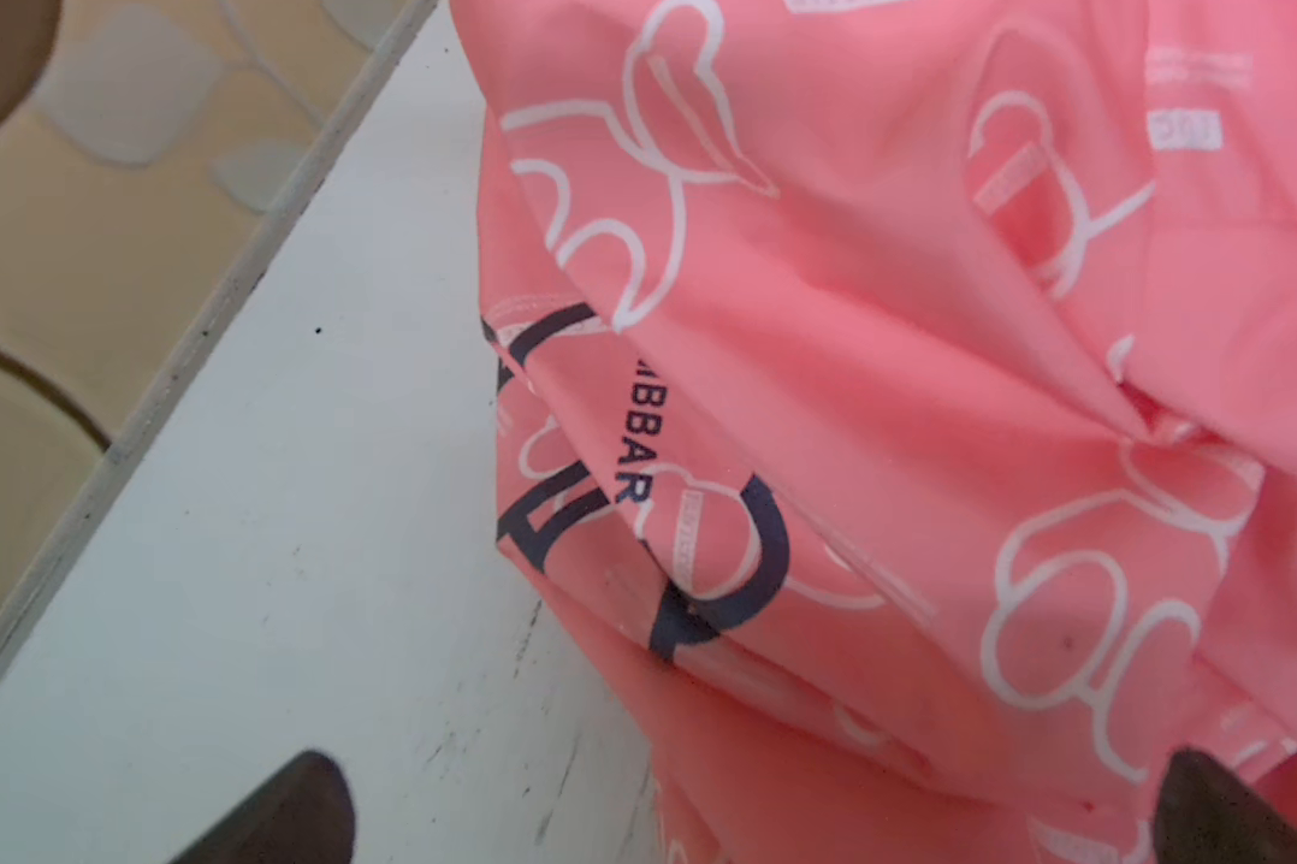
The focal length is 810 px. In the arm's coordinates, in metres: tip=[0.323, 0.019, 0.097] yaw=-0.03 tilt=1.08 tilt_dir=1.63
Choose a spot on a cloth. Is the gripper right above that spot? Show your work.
Cloth: at (1195, 66)
Going straight down, the gripper lands at: (802, 849)
Offset right in the picture ≈ 0.071 m
Offset up in the picture ≈ 0.089 m
Picture right, in the arm's axes = (cos(yaw), sin(yaw)) = (cos(-0.03), sin(-0.03)) = (1.000, -0.030)
Picture up, in the arm's axes = (-sin(yaw), cos(yaw)) = (0.030, 1.000)
Move = offset right × picture right + offset up × picture up = 0.071 × (1.000, -0.030) + 0.089 × (0.030, 1.000) = (0.074, 0.087) m
Target = tip + move = (0.323, 0.019) + (0.074, 0.087) = (0.397, 0.106) m
Length of the move = √(0.074² + 0.087²) = 0.114 m
Lined up (within 0.02 m)? 0.114 ≥ 0.02, so no
